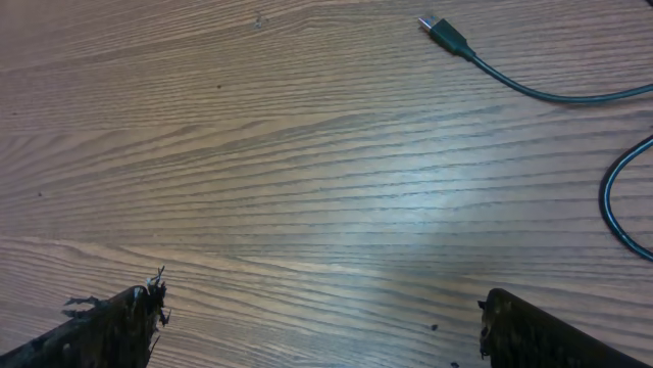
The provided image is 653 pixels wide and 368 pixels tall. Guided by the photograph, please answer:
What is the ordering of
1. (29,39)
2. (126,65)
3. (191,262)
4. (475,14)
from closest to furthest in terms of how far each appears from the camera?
(475,14) → (191,262) → (126,65) → (29,39)

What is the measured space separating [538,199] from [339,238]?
141 millimetres

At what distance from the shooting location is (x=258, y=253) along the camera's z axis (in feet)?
0.92

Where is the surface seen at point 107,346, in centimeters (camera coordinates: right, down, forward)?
(-4.8, 3.6, 7.3)

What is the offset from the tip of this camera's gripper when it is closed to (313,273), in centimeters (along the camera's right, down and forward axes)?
(-0.8, 3.7, 16.8)

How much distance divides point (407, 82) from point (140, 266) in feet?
0.98

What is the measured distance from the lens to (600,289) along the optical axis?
20.3 centimetres

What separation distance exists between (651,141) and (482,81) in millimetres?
105

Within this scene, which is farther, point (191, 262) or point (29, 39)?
point (29, 39)

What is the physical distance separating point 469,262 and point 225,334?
20.6 centimetres

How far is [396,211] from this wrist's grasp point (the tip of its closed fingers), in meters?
0.16

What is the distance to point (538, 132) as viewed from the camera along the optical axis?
224 mm

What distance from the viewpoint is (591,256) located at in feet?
0.68

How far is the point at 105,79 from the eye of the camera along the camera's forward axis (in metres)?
0.37

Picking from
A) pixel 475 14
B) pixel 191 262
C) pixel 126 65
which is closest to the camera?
pixel 475 14

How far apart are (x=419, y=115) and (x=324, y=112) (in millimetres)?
77

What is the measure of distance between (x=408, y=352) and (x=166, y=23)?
385 mm

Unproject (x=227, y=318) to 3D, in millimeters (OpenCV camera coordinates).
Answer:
(-83, 117, 283)

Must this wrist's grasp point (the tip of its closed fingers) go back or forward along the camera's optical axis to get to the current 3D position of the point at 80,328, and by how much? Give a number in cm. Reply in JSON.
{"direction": "back", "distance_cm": 2.9}

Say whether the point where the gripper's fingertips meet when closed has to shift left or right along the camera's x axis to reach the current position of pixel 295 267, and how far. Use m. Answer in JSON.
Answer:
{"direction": "left", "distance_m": 0.023}

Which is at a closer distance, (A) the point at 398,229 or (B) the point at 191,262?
(A) the point at 398,229

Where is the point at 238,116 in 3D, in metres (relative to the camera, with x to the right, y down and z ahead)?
(-0.079, -0.061, 0.305)

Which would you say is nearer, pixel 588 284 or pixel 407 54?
pixel 588 284

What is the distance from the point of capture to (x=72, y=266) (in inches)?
13.74

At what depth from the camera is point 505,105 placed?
233mm

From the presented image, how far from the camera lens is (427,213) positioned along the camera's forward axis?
24.1cm

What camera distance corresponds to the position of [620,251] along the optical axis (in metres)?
0.20
